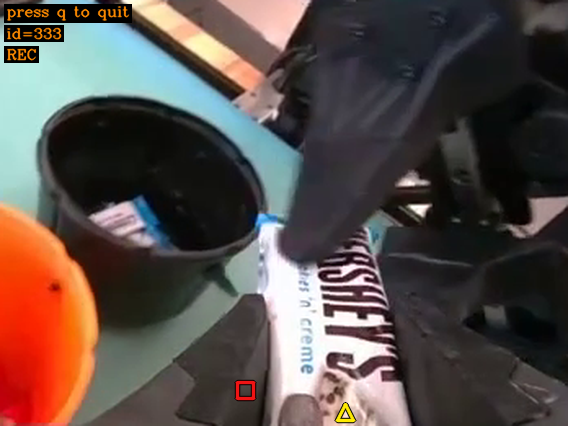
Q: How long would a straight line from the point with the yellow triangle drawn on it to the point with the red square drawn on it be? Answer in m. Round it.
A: 0.03
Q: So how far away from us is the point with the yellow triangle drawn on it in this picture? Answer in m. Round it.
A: 0.09
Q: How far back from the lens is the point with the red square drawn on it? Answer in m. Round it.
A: 0.08
